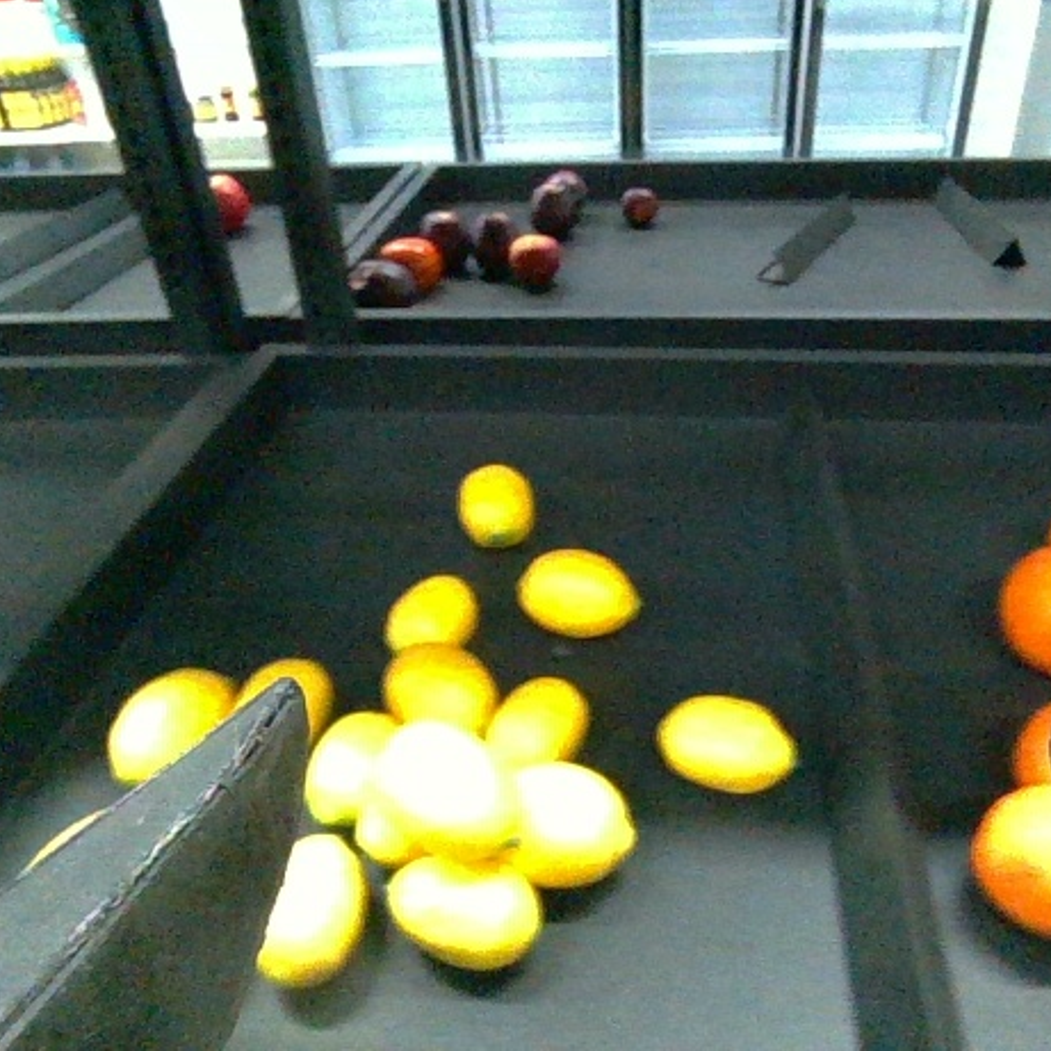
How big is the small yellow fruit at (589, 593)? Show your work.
True size ≈ 9.1 cm
Edge pixels: (518, 593), (637, 593)
Size in pixels = 637 − 518 = 119 px
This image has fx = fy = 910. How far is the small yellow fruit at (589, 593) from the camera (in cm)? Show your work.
Distance from the camera = focal length × true size ÷ size in pixels = 910 × 9.1 ÷ 119 = 69.6 cm
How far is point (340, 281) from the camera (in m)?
1.013
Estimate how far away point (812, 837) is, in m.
0.535
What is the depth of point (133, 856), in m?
0.071
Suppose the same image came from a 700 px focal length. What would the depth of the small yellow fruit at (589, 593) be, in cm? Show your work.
Distance from the camera = focal length × true size ÷ size in pixels = 700 × 9.1 ÷ 119 = 53.5 cm
